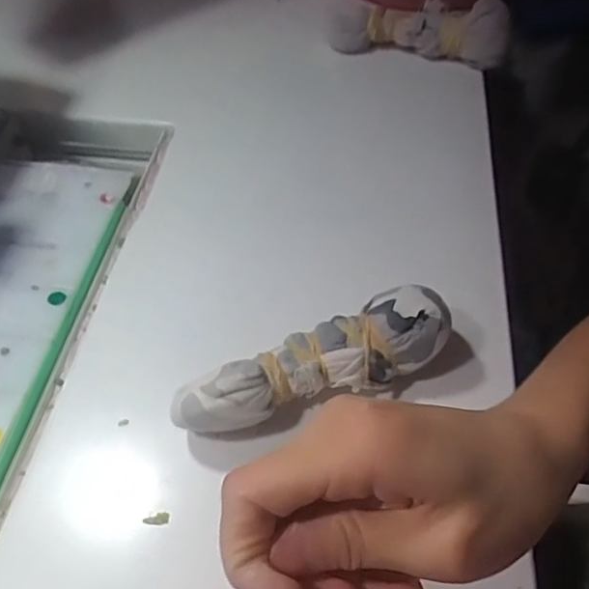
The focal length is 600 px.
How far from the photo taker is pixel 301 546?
0.168m

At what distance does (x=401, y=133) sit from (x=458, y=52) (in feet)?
0.396

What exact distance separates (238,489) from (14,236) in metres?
0.309

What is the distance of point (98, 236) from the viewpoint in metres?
0.416

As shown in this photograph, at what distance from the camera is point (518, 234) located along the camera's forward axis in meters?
0.906

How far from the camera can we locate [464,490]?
0.161 m

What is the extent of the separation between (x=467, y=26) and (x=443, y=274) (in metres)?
0.328

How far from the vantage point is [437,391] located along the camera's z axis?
0.332 meters

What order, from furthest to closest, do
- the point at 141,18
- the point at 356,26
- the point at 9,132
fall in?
the point at 141,18 > the point at 356,26 > the point at 9,132

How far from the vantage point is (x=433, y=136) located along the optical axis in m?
0.621

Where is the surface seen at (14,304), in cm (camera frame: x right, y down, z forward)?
(-17.0, 0.7, 36.8)

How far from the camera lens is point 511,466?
17.1 cm

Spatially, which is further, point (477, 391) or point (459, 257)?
point (459, 257)

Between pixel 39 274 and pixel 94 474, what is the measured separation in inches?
20.04

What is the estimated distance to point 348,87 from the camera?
626 millimetres

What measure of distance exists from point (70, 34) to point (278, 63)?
23.4cm

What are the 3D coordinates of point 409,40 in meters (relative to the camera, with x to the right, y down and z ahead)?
(0.100, -0.217, 0.543)

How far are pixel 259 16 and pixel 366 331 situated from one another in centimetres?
43.0

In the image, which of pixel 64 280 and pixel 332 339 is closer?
pixel 332 339

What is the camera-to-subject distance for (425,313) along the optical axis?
0.315 meters

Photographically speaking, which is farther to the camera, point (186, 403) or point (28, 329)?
point (28, 329)

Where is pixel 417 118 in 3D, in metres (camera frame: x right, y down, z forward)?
(0.122, -0.171, 0.612)

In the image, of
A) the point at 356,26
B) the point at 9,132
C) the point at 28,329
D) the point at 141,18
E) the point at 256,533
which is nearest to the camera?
the point at 256,533
